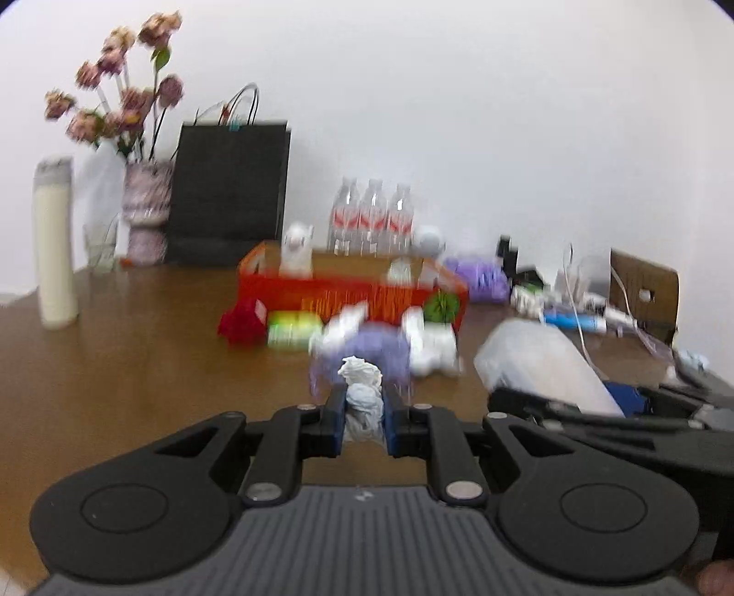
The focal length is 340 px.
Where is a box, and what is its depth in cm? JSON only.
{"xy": [342, 280], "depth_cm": 44.0}
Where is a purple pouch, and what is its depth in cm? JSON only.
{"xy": [380, 344], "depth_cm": 33.4}
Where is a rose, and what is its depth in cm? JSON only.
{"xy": [172, 87], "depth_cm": 49.6}
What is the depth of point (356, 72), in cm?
67.8
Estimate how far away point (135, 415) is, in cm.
22.6
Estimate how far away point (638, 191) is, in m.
0.848
